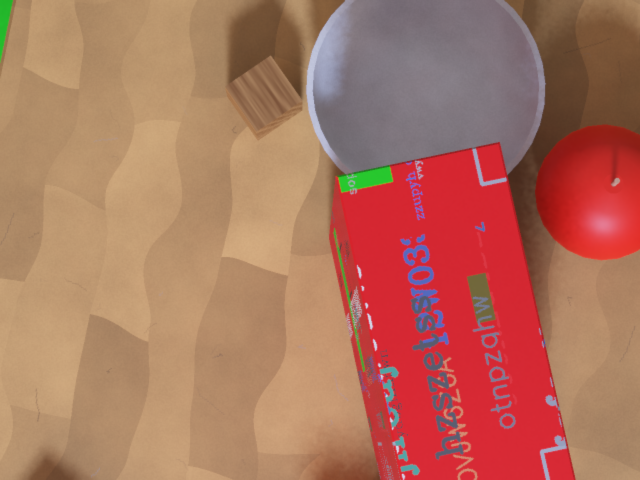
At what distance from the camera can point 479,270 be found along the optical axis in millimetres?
705

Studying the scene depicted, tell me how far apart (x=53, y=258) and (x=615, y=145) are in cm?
27.9

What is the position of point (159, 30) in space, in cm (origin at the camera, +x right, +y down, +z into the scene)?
(-8.0, -10.5, 93.4)

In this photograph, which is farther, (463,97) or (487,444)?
(463,97)

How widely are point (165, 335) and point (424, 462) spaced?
251 mm

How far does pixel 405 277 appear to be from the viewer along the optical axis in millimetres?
705

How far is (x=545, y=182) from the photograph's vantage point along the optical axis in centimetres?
88.4

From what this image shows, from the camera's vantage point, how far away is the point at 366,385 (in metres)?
0.837

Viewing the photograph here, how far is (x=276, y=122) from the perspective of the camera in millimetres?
914

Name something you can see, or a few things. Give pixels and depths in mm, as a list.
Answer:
- cube (264, 98): 903 mm

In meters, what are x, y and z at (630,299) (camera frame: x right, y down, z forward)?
(0.153, 0.029, 0.921)

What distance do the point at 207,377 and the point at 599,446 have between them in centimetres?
19.5

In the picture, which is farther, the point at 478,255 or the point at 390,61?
the point at 390,61

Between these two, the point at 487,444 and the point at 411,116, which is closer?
the point at 487,444

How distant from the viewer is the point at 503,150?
911 mm

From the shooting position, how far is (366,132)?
92.4cm

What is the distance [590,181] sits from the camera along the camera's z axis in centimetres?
86.8

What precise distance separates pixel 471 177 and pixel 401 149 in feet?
0.711
